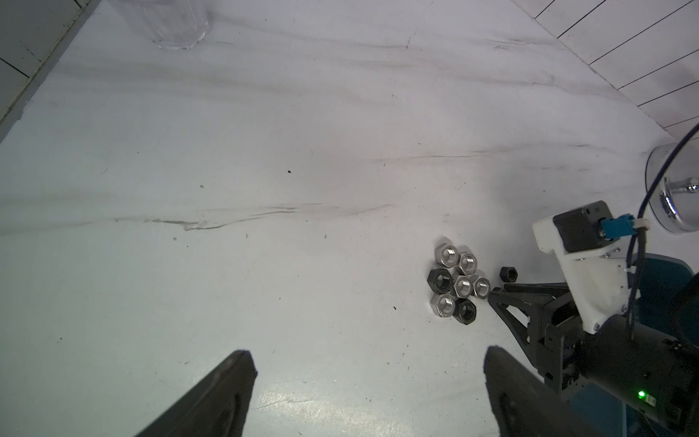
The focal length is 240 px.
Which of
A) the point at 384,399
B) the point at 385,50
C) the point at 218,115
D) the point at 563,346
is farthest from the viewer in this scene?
the point at 385,50

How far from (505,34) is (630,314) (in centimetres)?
35.4

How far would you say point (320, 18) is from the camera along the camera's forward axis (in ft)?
0.87

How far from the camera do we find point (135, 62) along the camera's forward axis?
209 millimetres

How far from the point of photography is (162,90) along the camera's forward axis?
213mm

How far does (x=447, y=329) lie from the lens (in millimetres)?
277

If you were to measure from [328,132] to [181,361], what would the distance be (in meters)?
0.23

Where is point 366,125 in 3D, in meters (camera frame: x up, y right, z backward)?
(0.097, 0.008, -0.269)

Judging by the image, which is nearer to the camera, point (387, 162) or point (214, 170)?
point (214, 170)

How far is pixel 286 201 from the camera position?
0.24 m

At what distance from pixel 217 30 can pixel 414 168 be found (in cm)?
23.3

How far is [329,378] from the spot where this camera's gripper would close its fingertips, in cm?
16.8

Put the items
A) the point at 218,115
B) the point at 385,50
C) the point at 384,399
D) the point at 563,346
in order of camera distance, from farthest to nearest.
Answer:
1. the point at 385,50
2. the point at 384,399
3. the point at 218,115
4. the point at 563,346

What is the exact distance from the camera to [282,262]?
23.0cm

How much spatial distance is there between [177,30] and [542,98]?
0.45m

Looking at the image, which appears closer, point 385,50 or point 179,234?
point 179,234

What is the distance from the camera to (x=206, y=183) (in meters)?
0.22

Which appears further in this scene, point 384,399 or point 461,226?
point 461,226

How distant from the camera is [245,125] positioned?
9.11 inches

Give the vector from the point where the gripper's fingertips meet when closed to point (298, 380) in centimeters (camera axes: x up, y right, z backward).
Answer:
(-8.9, -5.6, -13.0)

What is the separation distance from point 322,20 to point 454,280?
0.30 meters

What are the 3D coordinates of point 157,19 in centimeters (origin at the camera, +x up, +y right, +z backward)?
(14.7, -15.9, -19.2)

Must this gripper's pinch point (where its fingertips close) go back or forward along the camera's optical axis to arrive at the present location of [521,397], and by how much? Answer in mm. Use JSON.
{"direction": "back", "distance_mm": 19}

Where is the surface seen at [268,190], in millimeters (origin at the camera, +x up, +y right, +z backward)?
(26, -86, -232)

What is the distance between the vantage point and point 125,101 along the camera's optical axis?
0.671 feet

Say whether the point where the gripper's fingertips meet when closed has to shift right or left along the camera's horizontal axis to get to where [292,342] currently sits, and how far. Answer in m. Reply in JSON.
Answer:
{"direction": "left", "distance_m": 0.061}

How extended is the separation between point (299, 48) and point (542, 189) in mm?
354
